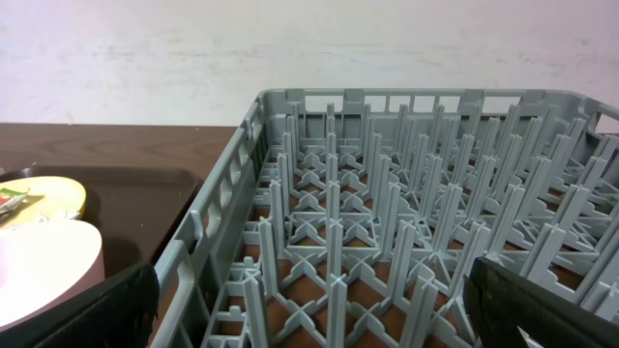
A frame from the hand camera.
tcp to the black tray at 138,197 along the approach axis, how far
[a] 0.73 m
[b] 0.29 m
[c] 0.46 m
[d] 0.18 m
[b]
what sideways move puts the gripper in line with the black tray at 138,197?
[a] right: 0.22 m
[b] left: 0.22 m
[b]
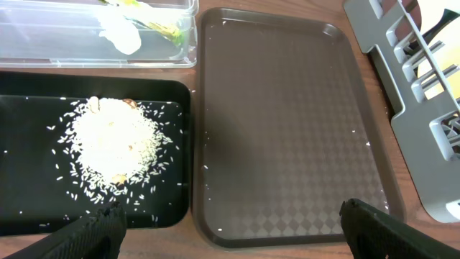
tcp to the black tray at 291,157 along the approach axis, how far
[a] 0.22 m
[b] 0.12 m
[a]
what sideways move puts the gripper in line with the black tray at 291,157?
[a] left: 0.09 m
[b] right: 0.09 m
[b]
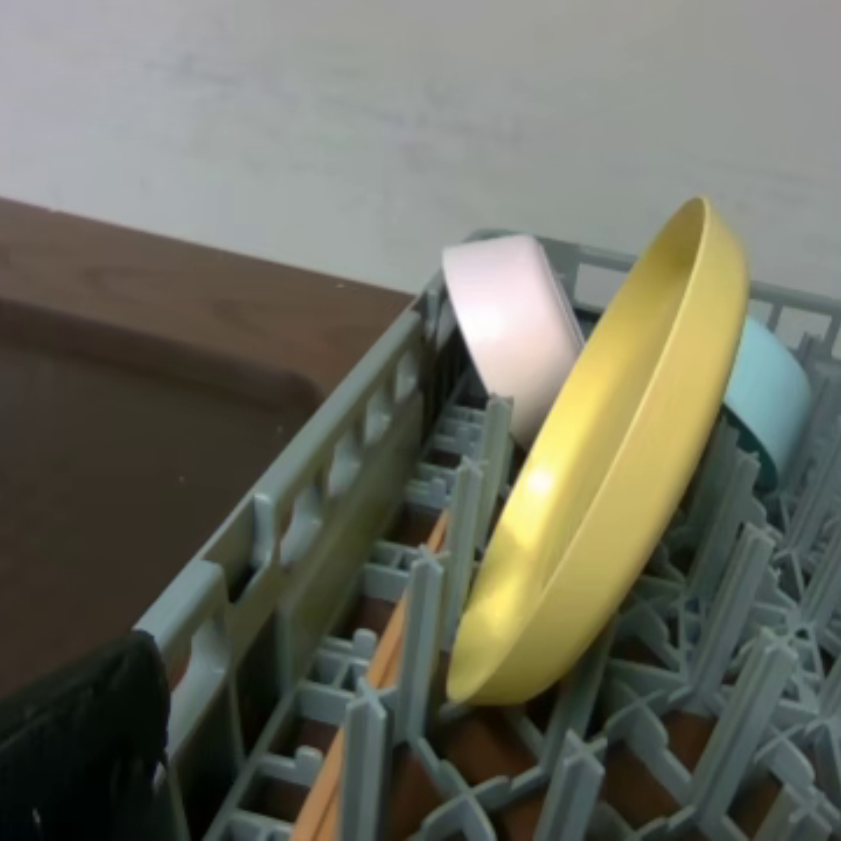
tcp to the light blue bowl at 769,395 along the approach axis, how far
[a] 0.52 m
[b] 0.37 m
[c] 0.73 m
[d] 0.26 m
[d]
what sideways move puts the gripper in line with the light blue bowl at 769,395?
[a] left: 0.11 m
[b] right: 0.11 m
[b]
